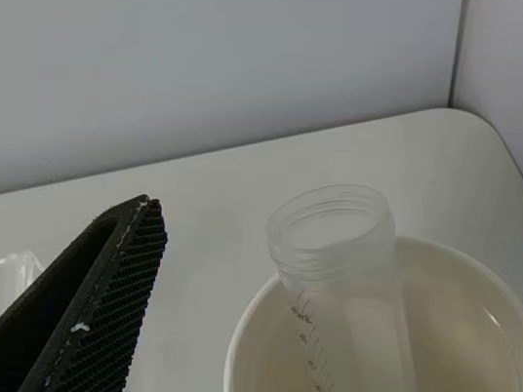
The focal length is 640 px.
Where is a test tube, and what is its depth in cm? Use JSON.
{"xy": [356, 270], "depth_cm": 17.2}
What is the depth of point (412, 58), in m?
0.326
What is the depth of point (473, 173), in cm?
30.9
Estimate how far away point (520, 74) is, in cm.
27.8
